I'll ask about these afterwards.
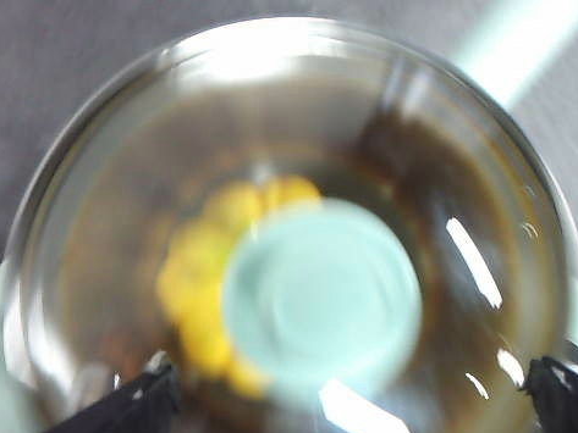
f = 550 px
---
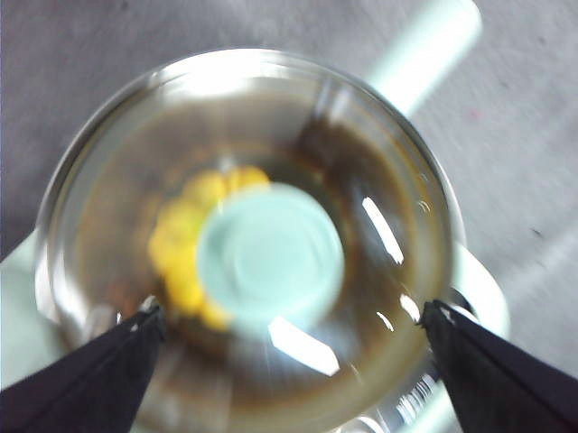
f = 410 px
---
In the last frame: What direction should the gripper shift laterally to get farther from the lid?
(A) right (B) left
A
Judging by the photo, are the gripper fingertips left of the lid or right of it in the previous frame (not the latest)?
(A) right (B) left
A
